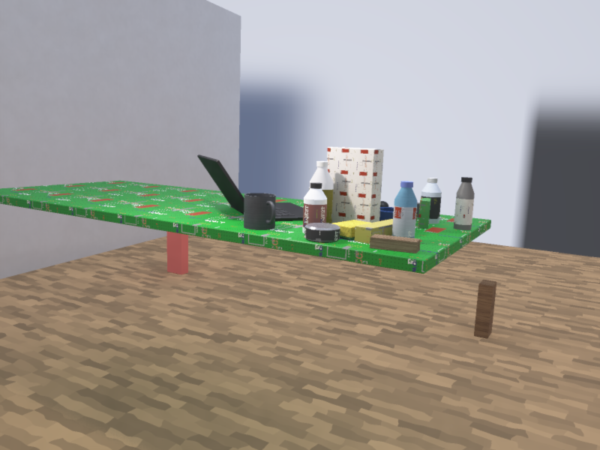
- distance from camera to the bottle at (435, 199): 5 feet.
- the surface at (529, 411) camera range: 7 feet.
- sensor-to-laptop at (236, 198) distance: 5 feet.
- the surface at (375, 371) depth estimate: 8 feet.
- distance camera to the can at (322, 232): 4 feet.
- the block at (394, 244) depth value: 4 feet.
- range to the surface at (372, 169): 4 feet.
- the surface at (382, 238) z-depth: 4 feet.
